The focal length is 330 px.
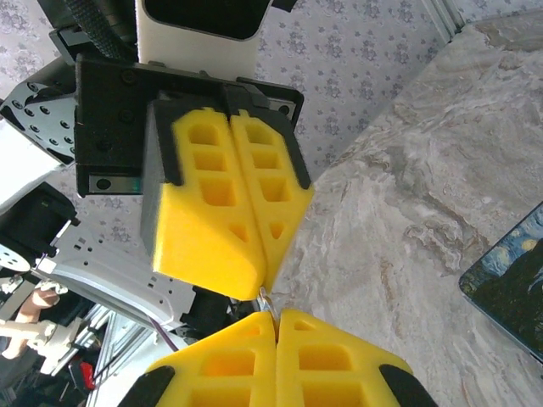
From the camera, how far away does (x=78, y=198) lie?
690 mm

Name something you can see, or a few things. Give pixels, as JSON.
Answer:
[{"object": "key", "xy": [264, 298]}]

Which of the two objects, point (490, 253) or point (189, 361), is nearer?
point (189, 361)

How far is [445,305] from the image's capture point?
1.229 ft

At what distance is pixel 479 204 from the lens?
1.385ft

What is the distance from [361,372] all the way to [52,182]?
29.48 inches

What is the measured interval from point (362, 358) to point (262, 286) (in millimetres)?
37

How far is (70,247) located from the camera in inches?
16.07

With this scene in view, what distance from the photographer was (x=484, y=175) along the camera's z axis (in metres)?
0.443

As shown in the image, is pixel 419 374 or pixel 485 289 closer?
pixel 485 289

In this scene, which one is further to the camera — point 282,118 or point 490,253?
point 490,253

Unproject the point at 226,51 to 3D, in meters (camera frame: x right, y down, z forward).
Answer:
(-0.018, -0.059, 0.128)

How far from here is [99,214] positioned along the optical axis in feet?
2.344

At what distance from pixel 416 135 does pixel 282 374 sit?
617 millimetres

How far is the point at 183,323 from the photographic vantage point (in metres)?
0.462

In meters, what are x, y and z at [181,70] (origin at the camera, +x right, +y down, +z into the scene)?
(-0.036, -0.053, 0.130)

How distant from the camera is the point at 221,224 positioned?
9.3 centimetres

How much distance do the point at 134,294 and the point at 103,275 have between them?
4.7 centimetres
